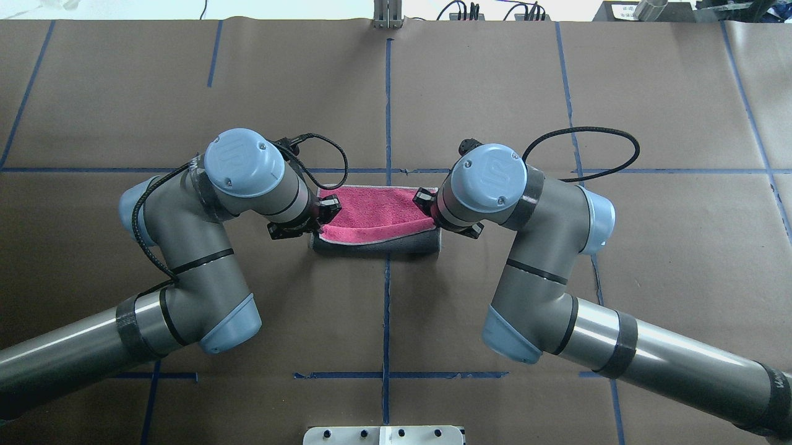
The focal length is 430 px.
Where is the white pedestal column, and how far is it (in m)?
(312, 435), 0.709 m
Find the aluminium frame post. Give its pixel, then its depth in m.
(387, 13), 0.992 m
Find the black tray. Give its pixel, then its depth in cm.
(609, 12), 110.5 cm
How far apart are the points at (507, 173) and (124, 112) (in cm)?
87.2
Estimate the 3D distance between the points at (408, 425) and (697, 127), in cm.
86.3
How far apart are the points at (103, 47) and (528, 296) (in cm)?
108.3
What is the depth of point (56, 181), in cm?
88.7
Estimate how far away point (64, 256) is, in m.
0.824
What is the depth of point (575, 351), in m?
0.493
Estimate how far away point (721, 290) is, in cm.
81.8
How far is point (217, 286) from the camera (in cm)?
49.9
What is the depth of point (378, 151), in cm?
91.2
